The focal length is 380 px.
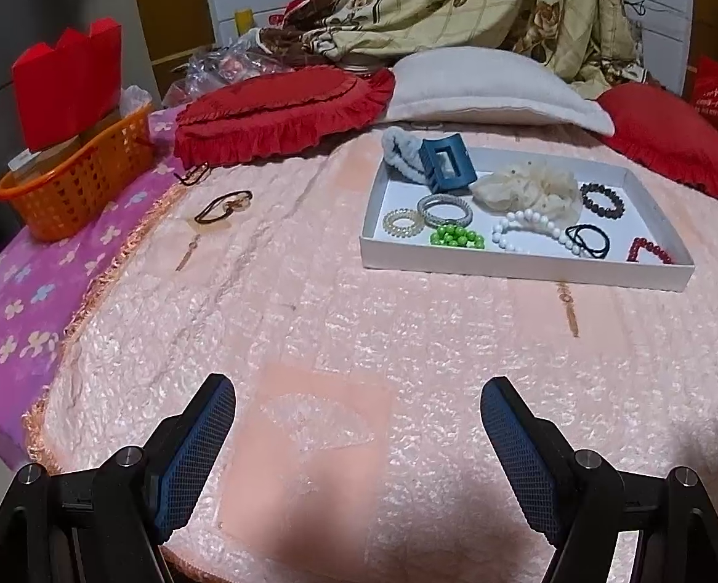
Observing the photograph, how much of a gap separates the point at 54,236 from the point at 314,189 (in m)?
0.429

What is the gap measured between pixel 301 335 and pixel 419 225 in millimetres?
163

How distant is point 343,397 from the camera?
25.0cm

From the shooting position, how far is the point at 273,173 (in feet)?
1.634

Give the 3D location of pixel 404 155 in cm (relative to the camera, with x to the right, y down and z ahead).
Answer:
(5.3, -15.7, 41.8)

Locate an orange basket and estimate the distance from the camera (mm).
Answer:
[79,181], 436 mm

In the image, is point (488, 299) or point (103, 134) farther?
point (103, 134)

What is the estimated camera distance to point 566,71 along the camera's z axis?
87.0cm

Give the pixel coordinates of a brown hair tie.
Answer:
[224,205]

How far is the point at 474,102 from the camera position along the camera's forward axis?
511 mm

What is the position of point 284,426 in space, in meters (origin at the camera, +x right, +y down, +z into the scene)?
(-0.049, 0.089, 0.236)

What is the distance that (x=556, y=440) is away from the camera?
78 millimetres

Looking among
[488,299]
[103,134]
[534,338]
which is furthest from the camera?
[103,134]

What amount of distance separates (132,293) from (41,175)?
29.4cm

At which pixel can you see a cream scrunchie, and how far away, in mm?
(529, 187), 356 mm

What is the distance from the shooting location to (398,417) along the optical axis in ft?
0.774

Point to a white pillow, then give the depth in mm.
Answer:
(486,92), 506 mm

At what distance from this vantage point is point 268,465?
21.6 cm

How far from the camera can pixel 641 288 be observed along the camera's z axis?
0.949ft

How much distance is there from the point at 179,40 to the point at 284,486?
5.102ft

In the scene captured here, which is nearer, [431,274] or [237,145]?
[431,274]

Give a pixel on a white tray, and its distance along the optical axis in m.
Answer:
(523,260), 0.301 m
